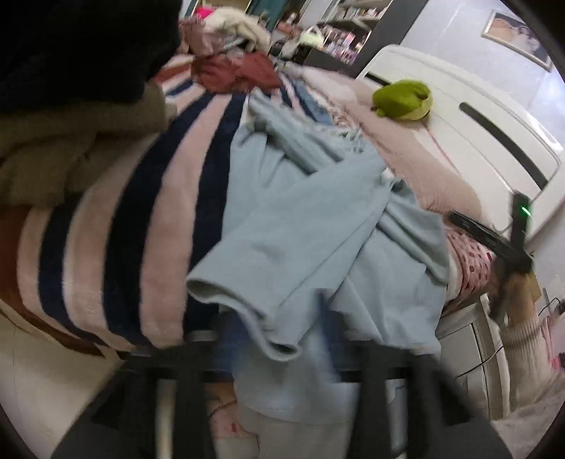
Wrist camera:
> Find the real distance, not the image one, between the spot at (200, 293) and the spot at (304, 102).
It comes to 70.2 centimetres.
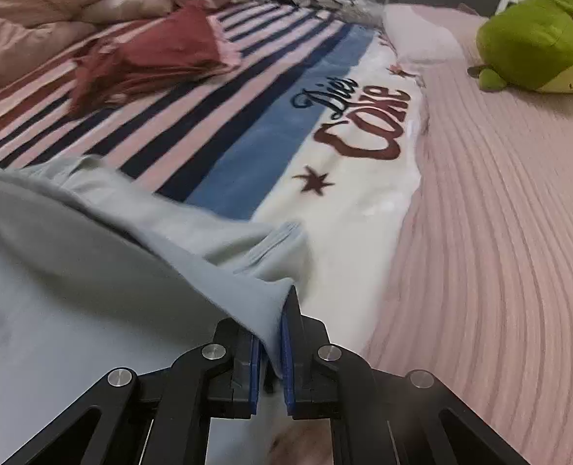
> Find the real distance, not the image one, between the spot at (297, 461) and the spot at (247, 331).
It comes to 9.4 centimetres.
